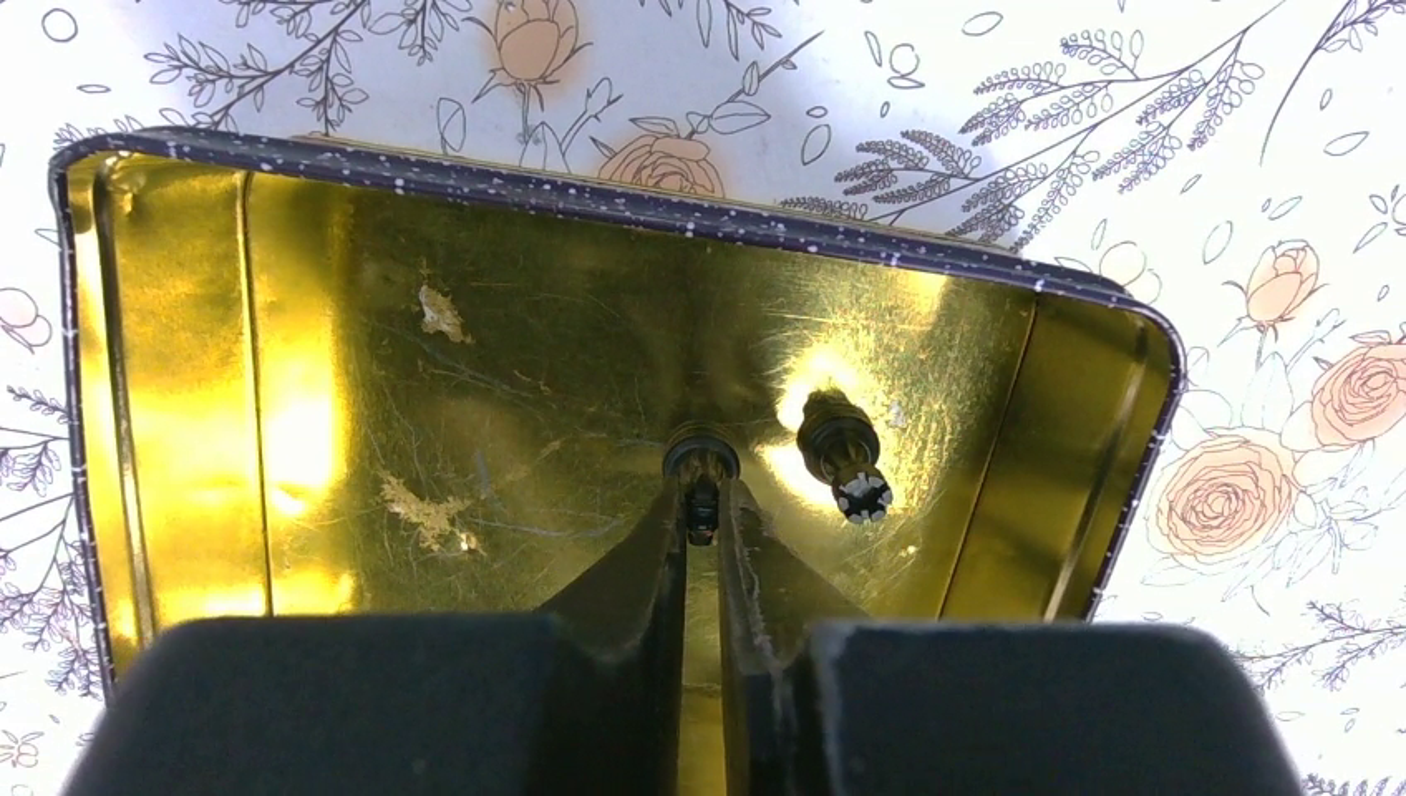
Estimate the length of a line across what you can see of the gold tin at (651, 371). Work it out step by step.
True size ≈ 16.7 cm
Edges: (81, 407), (1176, 338)
Apparent size = √((1176 − 81)² + (407 − 338)²) = 1097 px
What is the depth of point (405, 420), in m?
0.16
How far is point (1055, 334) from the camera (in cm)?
15.0
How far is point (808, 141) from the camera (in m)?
0.15
